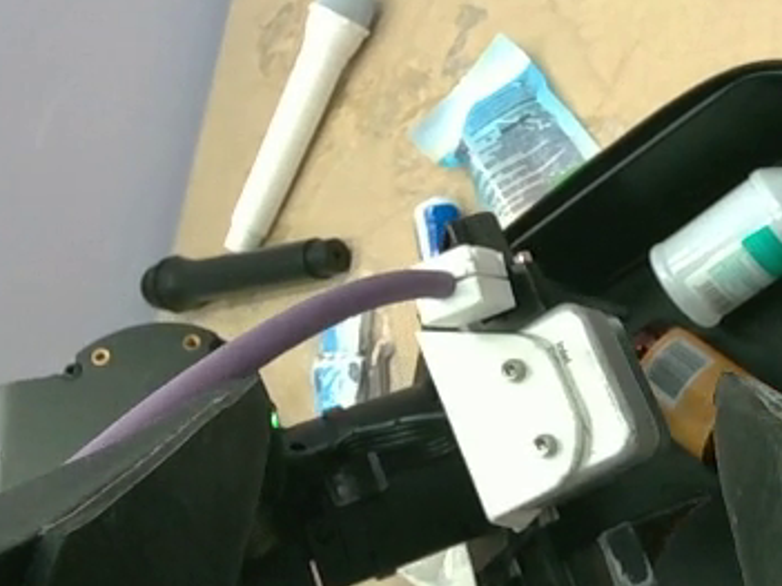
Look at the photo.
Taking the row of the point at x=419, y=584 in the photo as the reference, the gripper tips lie above it.
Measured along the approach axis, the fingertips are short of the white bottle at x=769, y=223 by 18cm.
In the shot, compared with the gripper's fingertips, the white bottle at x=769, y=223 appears higher.
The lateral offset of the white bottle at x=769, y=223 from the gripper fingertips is 12cm right.
